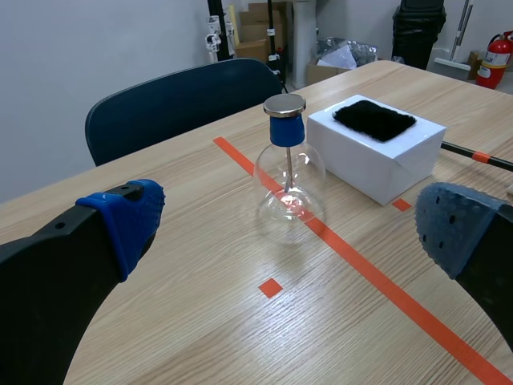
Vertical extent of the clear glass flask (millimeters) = 155
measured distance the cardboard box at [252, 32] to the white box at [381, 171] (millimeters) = 2364
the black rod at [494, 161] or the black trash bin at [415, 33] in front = black rod
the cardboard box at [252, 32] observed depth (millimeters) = 2404
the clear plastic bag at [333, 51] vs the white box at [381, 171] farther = clear plastic bag
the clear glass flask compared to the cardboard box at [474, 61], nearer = clear glass flask
